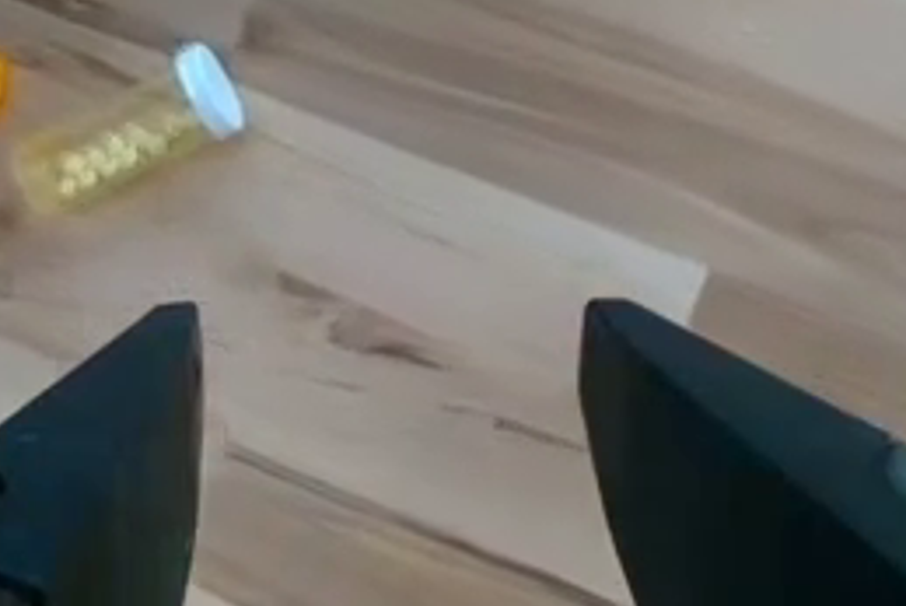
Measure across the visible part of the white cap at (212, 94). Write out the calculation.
True size: about 2.8 cm
Endpoints: (183, 47), (236, 134)
Apparent size = sqrt((236 - 183)^2 + (134 - 47)^2) = 102 px
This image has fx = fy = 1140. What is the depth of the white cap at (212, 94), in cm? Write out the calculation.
Distance = focal length * true size / apparent size = 1140 * 2.8 / 102 = 31.3 cm
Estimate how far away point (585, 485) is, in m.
0.291
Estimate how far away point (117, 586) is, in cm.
7.4
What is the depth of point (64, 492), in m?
0.069
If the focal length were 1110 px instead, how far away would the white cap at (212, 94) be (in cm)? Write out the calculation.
Distance = focal length * true size / apparent size = 1110 * 2.8 / 102 = 30.5 cm
